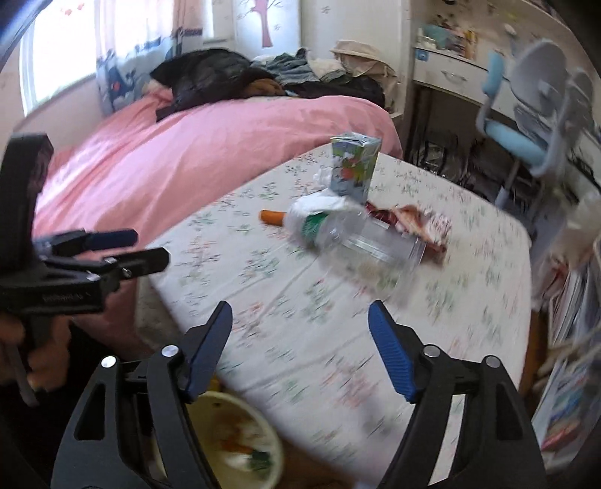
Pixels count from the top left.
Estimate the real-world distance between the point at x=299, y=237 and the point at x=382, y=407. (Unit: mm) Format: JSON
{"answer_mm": 203}
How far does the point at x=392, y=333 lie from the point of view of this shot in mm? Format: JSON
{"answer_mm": 87}
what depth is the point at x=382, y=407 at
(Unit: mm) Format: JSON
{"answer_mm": 150}
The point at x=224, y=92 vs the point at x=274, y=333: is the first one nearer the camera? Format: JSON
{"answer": false}
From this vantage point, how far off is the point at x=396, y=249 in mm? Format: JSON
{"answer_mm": 207}
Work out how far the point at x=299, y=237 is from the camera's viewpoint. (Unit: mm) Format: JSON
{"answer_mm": 272}
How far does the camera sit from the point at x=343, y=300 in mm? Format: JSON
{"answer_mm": 230}
